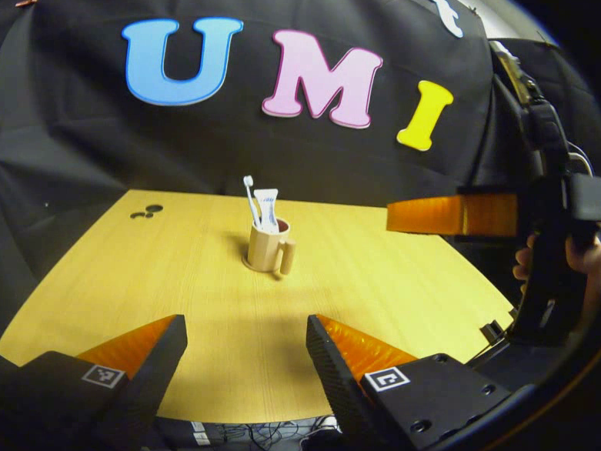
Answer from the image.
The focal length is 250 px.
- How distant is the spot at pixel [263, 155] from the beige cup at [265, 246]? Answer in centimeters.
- 39.5 centimeters or so.
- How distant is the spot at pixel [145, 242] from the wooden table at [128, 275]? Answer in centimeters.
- 13.1 centimeters or so.
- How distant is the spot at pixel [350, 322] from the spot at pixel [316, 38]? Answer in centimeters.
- 79.3 centimeters or so.
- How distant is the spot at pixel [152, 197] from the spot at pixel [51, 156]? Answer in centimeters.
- 38.6 centimeters or so.
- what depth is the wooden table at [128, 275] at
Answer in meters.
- Around 0.375 meters.
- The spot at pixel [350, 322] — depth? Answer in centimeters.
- It's roughly 41.0 centimeters from the lens.
